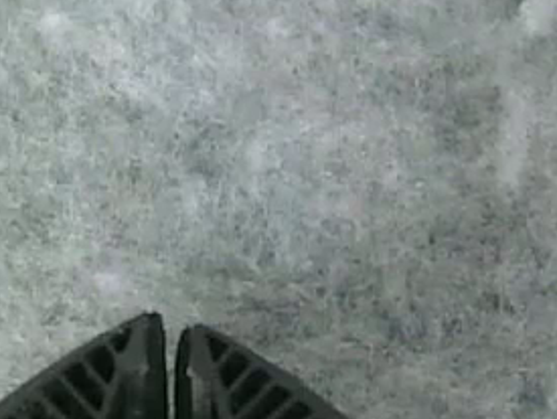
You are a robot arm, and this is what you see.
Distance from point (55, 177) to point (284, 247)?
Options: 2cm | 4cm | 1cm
4cm
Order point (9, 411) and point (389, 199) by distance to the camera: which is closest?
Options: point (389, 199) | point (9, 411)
point (9, 411)
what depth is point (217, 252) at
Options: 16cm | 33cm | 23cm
16cm
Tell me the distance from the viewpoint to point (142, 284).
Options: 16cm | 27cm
16cm
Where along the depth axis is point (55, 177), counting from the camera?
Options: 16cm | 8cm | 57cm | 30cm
16cm
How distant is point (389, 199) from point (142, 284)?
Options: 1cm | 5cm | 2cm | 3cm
5cm
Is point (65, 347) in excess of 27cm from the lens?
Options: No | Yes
No
